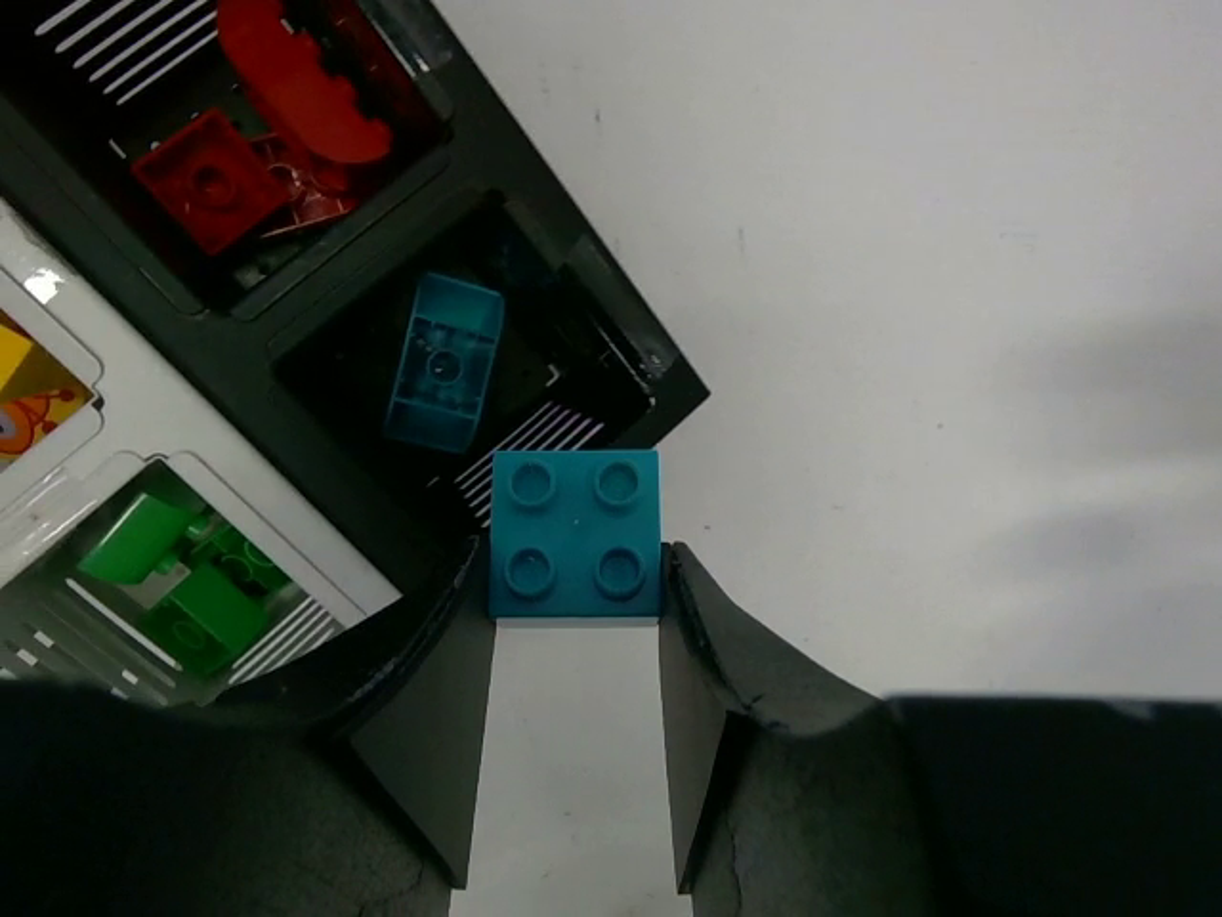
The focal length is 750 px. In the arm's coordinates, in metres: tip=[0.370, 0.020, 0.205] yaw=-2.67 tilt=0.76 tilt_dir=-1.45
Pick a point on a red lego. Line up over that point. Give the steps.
Red lego: at (205, 172)
Spot straight below the gripper: (578, 552)
Gap right in the picture ≈ -0.086 m
Gap up in the picture ≈ 0.092 m
Picture right, in the arm's axes = (cos(yaw), sin(yaw)) = (cos(-2.67), sin(-2.67)) = (-0.891, -0.454)
Picture up, in the arm's axes = (-sin(yaw), cos(yaw)) = (0.454, -0.891)
Move = gap right × picture right + gap up × picture up = -0.086 × (-0.891, -0.454) + 0.092 × (0.454, -0.891) = (0.118, -0.043) m
Target = tip + move = (0.370, 0.020) + (0.118, -0.043) = (0.488, -0.023) m
Length of the move = √(0.118² + (-0.043)²) = 0.126 m
Lined up before the move (within 0.02 m)? 0.126 ≥ 0.02, so no
